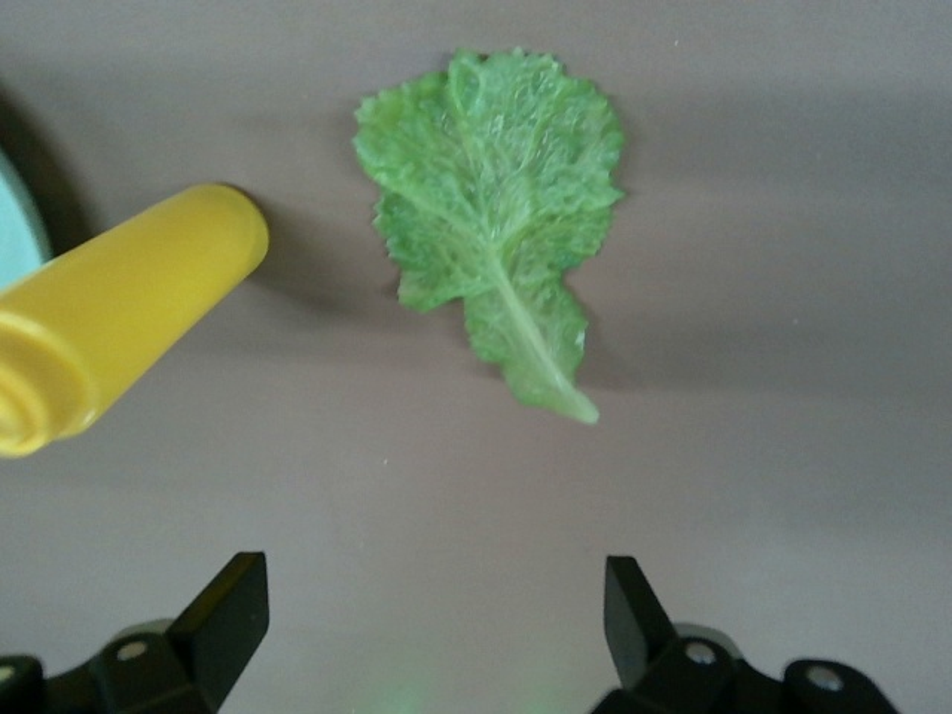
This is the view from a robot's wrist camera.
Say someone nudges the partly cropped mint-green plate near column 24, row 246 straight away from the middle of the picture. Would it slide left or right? left
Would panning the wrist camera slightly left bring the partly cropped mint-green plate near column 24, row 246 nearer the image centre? yes
